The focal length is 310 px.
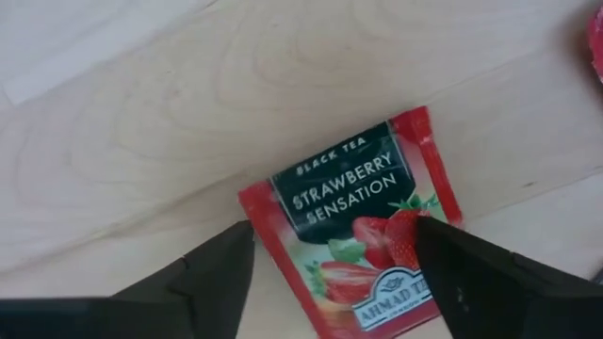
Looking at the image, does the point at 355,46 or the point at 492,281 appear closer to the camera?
the point at 492,281

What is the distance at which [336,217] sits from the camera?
9.7cm

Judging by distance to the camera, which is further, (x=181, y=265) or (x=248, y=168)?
(x=248, y=168)

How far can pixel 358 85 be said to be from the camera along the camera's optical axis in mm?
107

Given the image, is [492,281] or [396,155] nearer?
[492,281]

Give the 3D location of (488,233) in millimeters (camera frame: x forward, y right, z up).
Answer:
(118, 72, -23)

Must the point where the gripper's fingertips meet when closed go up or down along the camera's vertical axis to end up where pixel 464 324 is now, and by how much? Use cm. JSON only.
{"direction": "down", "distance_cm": 2.0}

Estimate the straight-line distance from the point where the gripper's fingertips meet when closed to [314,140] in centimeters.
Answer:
3.1

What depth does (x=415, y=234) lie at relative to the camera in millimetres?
99

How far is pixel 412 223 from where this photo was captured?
98mm

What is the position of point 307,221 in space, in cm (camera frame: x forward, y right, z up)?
(9.7, 0.1, -1.6)

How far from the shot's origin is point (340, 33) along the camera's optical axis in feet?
0.34

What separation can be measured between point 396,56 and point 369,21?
0.01m

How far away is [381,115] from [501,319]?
0.228 ft

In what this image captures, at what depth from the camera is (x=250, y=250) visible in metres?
0.10

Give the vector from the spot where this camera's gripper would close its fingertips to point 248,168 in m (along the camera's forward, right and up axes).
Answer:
(0.003, -0.031, 0.021)

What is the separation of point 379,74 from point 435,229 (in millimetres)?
55

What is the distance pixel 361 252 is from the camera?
0.326 ft

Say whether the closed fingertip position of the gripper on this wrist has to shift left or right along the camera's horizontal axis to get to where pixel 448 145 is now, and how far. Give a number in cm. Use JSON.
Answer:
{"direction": "right", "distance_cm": 4.3}

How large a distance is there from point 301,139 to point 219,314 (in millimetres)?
63

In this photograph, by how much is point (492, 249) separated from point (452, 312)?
0.02 m

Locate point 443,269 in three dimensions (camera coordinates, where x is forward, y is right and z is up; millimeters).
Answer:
(86, 40, -28)

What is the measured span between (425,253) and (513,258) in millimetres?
28

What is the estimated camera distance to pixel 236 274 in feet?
0.28

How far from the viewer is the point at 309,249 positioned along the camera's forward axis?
0.10m
